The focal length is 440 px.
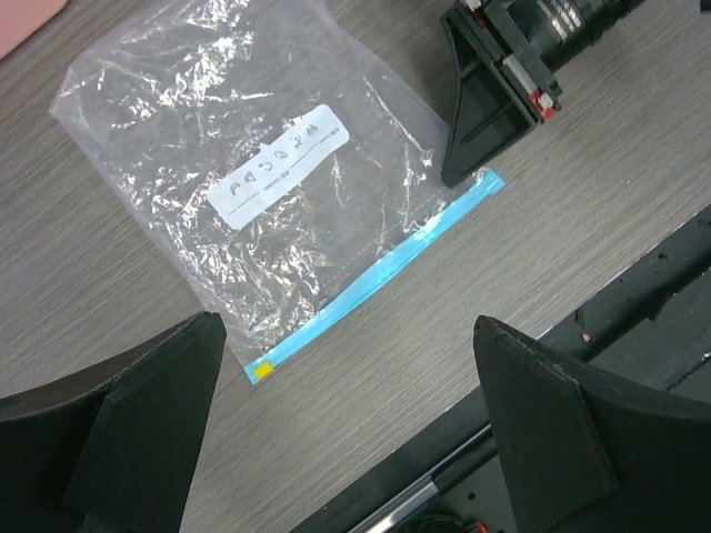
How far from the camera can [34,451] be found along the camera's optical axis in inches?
2.39

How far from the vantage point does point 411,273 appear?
0.373 meters

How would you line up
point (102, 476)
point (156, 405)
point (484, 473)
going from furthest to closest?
point (484, 473) > point (156, 405) > point (102, 476)

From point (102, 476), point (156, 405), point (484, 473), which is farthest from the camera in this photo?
point (484, 473)

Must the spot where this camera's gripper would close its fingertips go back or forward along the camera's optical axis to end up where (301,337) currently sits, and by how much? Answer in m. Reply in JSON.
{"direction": "forward", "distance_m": 0.221}

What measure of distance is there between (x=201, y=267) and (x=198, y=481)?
18.7cm

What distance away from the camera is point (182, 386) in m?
0.113

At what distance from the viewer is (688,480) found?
5.7 centimetres

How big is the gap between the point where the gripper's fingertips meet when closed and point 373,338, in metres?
0.229

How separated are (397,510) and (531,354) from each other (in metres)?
0.329

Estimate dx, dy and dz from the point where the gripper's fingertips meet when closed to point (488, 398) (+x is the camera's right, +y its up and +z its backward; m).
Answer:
(0.044, -0.021, 0.017)

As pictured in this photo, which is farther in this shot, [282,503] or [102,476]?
[282,503]

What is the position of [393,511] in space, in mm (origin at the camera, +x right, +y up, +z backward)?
(32, -210, -375)

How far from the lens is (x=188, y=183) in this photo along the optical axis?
1.239 feet

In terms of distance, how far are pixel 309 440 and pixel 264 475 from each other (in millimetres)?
50

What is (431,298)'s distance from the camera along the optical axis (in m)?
0.373

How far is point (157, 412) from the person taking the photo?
98 millimetres

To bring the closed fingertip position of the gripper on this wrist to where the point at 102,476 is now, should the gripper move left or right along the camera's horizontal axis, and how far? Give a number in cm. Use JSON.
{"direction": "left", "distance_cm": 4.2}

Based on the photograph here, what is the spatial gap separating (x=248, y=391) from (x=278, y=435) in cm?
4.6

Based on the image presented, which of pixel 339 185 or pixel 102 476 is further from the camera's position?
pixel 339 185

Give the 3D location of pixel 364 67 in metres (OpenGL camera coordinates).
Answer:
(0.007, 0.174, -0.374)

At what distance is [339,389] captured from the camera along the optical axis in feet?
1.230

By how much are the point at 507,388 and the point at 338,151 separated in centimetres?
29.5

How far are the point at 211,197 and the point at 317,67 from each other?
0.475 feet

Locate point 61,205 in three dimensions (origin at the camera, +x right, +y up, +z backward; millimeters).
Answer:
(-260, 56, -381)

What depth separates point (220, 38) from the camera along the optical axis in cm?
37.7
